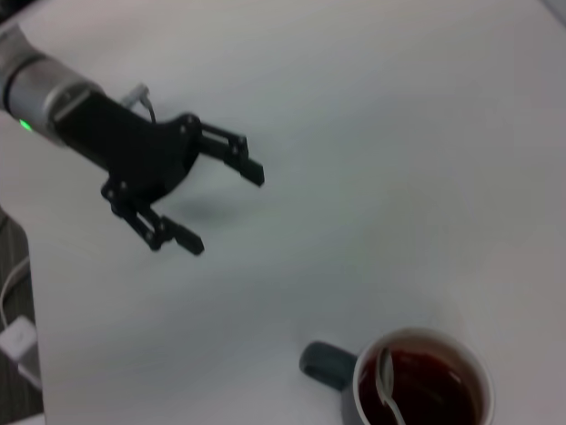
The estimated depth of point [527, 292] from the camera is 0.435 metres.
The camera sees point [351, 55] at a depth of 0.597 metres.
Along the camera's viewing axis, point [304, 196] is 0.503 metres out.
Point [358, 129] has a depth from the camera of 0.541 metres.
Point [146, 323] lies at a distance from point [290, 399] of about 0.132 metres.
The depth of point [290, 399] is 0.406 metres.
